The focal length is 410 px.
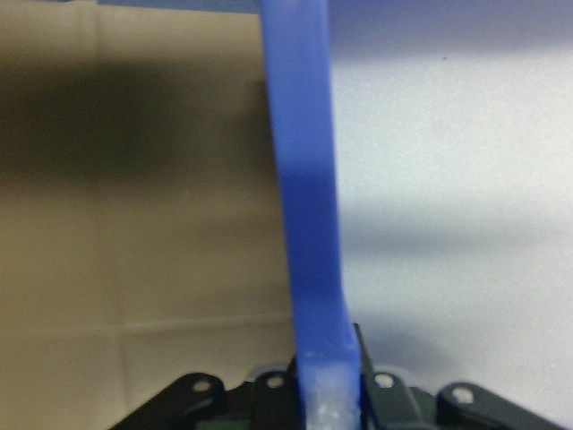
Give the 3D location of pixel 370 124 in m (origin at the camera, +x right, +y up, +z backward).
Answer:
(0.038, 0.043, -0.197)

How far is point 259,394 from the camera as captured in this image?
0.108 metres

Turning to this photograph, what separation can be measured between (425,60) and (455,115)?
29mm

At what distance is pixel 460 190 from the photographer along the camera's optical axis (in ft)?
0.660

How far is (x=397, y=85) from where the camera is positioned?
19.6 cm

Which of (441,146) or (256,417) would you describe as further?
(441,146)

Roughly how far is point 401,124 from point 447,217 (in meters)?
0.050

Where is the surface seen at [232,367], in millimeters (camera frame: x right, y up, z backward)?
(-31, -82, -224)

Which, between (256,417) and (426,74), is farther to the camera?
(426,74)

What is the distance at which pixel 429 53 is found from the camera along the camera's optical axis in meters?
0.195

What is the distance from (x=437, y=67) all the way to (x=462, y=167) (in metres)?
0.049

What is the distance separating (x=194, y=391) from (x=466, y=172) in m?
0.159

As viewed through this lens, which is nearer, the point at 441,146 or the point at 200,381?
the point at 200,381

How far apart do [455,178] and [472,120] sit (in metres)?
0.029

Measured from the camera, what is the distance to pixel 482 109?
0.198 meters

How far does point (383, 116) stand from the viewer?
0.197 metres

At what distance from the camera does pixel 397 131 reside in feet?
0.651

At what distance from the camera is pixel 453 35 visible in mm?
193

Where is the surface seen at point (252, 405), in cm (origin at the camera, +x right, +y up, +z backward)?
(-0.9, -4.7, -10.2)

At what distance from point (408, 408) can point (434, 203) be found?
0.395 feet

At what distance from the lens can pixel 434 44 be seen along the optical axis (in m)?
0.194
